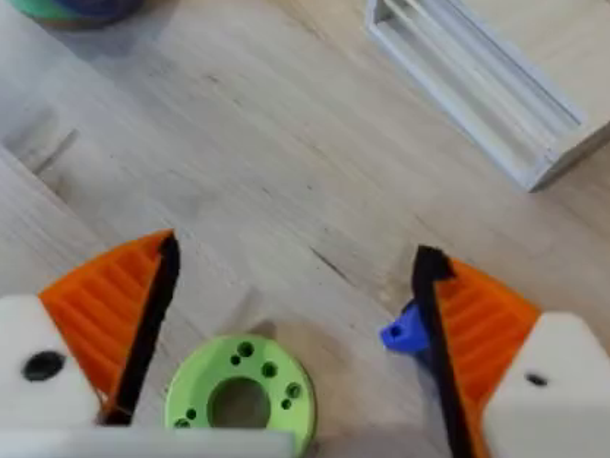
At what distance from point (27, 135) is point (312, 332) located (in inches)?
10.41

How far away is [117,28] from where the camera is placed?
436 mm

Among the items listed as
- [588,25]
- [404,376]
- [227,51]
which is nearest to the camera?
[404,376]

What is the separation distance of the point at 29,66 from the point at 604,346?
46.5 centimetres

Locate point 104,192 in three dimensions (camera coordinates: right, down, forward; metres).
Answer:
(-0.146, -0.027, 0.384)

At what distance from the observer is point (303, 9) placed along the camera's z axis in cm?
43.8

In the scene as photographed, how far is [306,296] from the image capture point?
35.5cm

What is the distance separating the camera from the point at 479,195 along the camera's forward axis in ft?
1.237

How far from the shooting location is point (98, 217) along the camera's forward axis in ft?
1.240

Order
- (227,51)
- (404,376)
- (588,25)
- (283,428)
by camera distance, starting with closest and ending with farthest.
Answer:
(283,428) < (404,376) < (588,25) < (227,51)

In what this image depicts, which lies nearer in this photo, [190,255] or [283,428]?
[283,428]

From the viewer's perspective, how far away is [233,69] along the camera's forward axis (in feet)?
1.375

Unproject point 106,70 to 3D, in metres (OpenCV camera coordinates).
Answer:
(-0.159, -0.127, 0.421)

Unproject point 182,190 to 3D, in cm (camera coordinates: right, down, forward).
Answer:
(-8.9, -2.8, 38.3)

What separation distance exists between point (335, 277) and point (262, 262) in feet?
0.165

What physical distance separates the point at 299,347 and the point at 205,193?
12.8cm

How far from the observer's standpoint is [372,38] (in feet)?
1.398

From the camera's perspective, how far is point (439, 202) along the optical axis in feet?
1.233

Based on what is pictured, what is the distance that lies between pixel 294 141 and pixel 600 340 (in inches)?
9.47

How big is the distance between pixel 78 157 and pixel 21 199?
0.167 ft

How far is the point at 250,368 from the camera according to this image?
1.052 ft

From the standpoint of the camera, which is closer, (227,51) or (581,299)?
(581,299)

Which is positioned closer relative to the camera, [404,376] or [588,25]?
[404,376]
